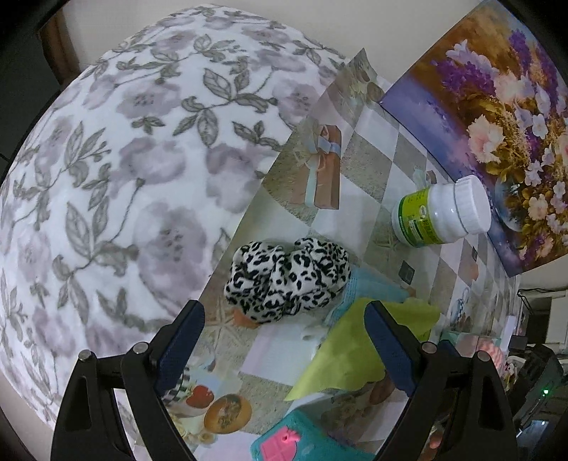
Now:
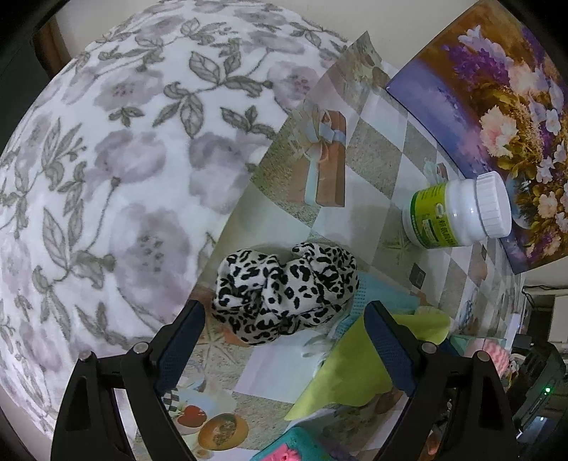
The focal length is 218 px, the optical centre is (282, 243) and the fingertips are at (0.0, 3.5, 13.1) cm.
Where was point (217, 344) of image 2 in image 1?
[227, 326]
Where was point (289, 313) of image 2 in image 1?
[293, 294]
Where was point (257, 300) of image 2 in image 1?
[265, 284]
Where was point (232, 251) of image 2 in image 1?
[245, 243]
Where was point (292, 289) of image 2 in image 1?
[295, 274]
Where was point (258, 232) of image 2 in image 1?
[267, 228]
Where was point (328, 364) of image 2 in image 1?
[325, 348]
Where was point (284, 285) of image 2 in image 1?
[288, 271]
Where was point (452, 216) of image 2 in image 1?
[434, 216]
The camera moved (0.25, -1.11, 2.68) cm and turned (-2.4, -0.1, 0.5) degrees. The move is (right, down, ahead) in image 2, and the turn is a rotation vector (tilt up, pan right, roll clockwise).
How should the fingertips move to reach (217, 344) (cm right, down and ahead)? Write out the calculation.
In image 1: (227, 326)
Lens distortion: too large to triangulate
Estimated depth ≈ 12.9 cm
Right of the camera ≈ -4.4 cm
Down from the camera ≈ 6.7 cm
From the fingertips = (right, down, depth) − fingertips = (-4.4, 6.7, 12.9) − (0.0, 3.5, 13.1) = (-4.4, 3.2, -0.2) cm
Between the fingers? no
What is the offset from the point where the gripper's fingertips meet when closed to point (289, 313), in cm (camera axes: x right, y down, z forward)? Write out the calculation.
In image 1: (293, 294)
Lens distortion: small
Without the rotation = (293, 294) rotated by (2.4, 0.1, -0.5) degrees = (294, 284)
Disparity in y = 284 − 313 = -29 px
Pixels from centre = 284 − 243 = 41 px
Depth = (focal length × move down − pixels from centre × move ahead) ÷ disparity = (218 × (-1.11) − 41 × 2.68) ÷ (-29) = (-241.98 − 109.88) ÷ (-29) = -351.86 ÷ (-29) = 12.1 cm
Right of the camera = (x − centre x) × depth ÷ focal length = (289 − 282) × 12.1 ÷ 218 = 0.4 cm
Down from the camera = (y − centre y) × depth ÷ focal length = (313 − 243) × 12.1 ÷ 218 = 3.9 cm
From the fingertips = (right, down, depth) − fingertips = (0.4, 3.9, 12.1) − (0.0, 3.5, 13.1) = (0.4, 0.4, -1.0) cm
Between the fingers? yes
